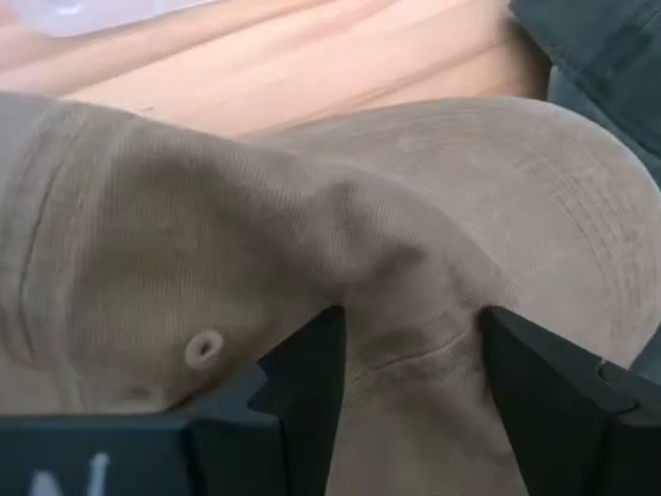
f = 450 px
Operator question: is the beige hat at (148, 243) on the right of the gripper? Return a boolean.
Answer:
false
